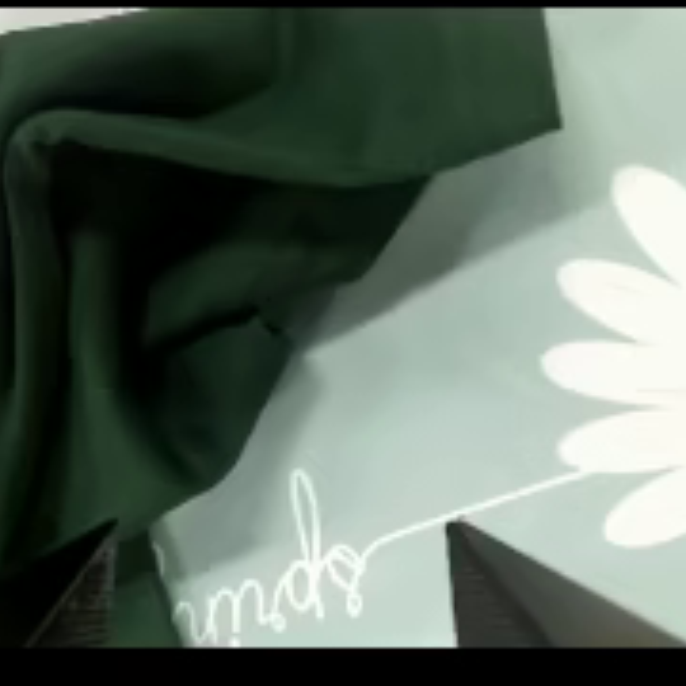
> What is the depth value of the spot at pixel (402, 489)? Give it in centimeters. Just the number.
23.9
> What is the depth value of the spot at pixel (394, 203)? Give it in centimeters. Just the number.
21.7
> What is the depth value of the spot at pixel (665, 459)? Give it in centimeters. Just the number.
20.7
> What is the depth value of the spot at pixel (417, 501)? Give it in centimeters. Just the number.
23.8
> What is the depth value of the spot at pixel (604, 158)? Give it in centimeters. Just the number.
19.5
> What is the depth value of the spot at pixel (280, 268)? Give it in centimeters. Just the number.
22.8
